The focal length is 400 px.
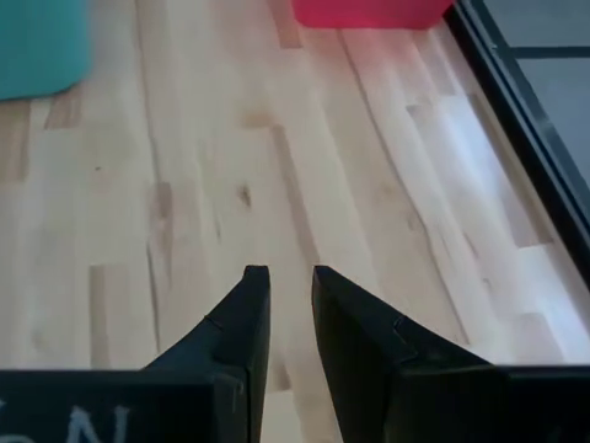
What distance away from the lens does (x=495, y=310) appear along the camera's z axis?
0.334 meters

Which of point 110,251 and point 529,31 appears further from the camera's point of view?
point 529,31

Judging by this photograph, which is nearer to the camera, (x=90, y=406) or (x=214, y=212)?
(x=90, y=406)

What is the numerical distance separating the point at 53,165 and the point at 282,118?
0.202 m

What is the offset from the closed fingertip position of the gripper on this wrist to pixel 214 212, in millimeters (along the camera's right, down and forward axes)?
(-67, -25, 210)

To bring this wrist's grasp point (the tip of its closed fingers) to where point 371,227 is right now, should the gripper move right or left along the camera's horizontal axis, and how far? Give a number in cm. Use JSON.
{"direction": "right", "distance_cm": 6.3}

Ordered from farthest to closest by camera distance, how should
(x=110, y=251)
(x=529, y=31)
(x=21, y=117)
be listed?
1. (x=529, y=31)
2. (x=21, y=117)
3. (x=110, y=251)

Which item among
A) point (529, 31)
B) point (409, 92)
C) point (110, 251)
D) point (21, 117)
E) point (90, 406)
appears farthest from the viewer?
point (529, 31)

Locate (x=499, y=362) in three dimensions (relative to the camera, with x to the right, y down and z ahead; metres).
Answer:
(0.155, 0.107, 0.317)

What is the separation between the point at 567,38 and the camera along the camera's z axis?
1.943 m

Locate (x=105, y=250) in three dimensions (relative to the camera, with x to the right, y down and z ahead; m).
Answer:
(-0.143, 0.022, 0.289)

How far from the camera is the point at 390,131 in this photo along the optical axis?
1.291 feet

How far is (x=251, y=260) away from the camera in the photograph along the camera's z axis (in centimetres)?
31.0

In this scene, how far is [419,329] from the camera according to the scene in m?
0.075

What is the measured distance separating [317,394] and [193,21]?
37.1 cm

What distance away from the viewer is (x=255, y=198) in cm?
33.3

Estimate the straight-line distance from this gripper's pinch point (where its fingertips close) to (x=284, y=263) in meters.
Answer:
0.205

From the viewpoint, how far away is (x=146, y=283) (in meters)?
0.286

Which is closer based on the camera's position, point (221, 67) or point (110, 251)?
point (110, 251)

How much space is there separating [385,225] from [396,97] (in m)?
0.147

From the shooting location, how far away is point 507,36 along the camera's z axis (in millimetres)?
1868

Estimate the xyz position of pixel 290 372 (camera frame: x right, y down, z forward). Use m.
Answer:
(-0.004, 0.106, 0.281)

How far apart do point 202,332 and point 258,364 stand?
11 millimetres

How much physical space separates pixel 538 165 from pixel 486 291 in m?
0.142

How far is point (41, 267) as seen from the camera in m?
0.274

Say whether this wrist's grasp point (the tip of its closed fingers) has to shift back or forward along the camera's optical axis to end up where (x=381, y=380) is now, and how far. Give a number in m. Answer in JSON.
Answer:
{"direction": "back", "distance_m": 0.043}

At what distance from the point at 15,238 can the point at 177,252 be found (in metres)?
0.120
